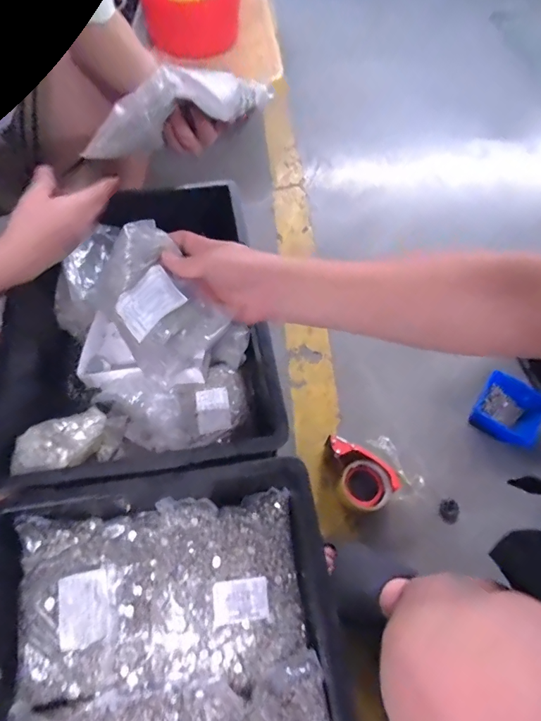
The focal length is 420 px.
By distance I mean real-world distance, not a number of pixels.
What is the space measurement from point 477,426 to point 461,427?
3.0cm

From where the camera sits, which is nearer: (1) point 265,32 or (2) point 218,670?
(2) point 218,670

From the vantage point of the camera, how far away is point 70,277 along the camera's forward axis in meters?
0.63

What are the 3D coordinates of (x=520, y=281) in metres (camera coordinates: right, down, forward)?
(0.185, -0.058, 0.307)

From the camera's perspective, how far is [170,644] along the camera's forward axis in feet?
1.48

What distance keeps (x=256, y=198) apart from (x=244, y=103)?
0.61 meters

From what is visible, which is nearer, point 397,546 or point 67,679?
point 67,679

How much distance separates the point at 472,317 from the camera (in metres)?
0.34

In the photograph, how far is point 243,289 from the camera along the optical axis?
0.40 meters

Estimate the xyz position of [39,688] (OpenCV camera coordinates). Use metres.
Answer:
(-0.236, 0.334, 0.424)

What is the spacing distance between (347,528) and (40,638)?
1.585 feet

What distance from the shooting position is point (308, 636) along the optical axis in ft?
1.53

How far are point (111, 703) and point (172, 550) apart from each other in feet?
0.51

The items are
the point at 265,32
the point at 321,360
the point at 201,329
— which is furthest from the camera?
the point at 265,32

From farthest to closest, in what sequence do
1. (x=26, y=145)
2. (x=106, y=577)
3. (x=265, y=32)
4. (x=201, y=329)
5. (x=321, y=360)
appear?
(x=265, y=32), (x=321, y=360), (x=26, y=145), (x=106, y=577), (x=201, y=329)

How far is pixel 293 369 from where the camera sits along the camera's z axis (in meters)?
0.91

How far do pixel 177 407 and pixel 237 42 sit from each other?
1087 millimetres

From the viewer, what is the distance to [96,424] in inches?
23.81

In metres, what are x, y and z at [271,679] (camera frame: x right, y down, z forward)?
(0.001, 0.339, 0.442)

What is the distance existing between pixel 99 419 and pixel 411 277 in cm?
48.5

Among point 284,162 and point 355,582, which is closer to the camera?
point 355,582

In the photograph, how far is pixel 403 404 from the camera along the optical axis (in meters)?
0.84

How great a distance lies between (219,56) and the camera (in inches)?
45.04
